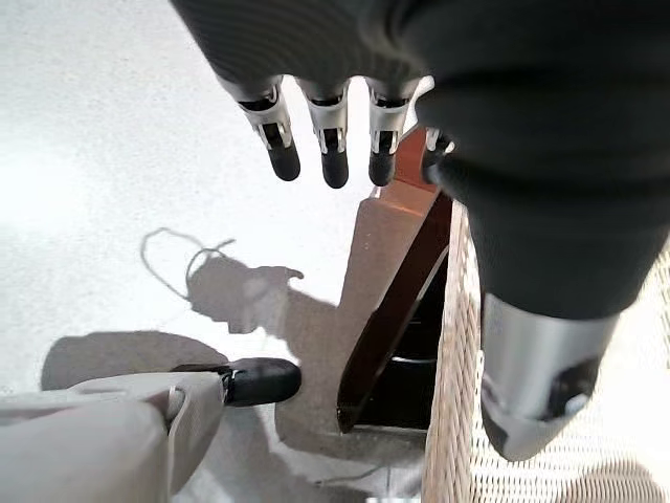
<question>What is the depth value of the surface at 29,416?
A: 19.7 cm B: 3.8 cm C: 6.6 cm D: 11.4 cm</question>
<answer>A</answer>
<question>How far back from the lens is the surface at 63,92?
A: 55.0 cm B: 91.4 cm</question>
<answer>A</answer>
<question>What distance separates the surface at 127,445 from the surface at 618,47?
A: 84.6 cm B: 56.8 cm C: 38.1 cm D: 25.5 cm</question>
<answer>D</answer>
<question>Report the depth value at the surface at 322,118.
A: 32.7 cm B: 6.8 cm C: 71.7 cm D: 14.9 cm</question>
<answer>D</answer>
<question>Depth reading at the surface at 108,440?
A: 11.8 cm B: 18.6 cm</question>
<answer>B</answer>
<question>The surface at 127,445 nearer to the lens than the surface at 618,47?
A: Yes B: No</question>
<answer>B</answer>
